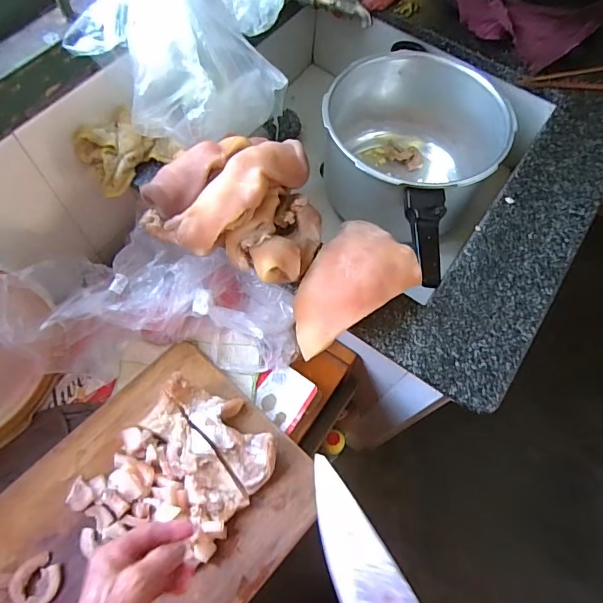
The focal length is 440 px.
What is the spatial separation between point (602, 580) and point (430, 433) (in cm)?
55.0

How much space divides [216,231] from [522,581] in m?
1.176

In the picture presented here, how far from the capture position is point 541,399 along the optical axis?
50.44 inches

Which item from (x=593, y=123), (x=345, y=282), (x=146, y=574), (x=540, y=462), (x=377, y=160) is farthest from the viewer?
(x=540, y=462)

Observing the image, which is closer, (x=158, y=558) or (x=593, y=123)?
(x=158, y=558)

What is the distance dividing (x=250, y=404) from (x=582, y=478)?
1115mm

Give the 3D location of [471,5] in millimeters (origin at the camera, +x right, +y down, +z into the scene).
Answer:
(268, -466, 699)

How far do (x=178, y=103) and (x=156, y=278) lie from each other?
21.9cm

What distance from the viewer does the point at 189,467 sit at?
493 millimetres

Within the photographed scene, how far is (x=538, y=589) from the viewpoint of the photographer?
3.556 feet

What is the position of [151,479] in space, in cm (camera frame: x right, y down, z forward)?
(-16.9, 20.2, 49.6)

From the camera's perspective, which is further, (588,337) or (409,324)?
(588,337)

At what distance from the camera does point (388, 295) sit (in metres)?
0.484

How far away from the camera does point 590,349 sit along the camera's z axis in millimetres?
1313

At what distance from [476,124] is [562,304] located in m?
0.831

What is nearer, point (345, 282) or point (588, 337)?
point (345, 282)

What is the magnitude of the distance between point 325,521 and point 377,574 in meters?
0.064

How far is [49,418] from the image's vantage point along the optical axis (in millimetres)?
579

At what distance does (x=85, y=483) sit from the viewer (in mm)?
506

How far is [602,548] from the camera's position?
1151 mm

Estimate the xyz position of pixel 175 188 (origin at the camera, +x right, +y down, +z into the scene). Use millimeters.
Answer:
(-138, -125, 485)

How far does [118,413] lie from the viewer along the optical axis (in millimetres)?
555

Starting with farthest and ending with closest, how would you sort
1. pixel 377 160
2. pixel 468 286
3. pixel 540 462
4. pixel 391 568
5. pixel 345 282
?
pixel 540 462, pixel 377 160, pixel 468 286, pixel 345 282, pixel 391 568
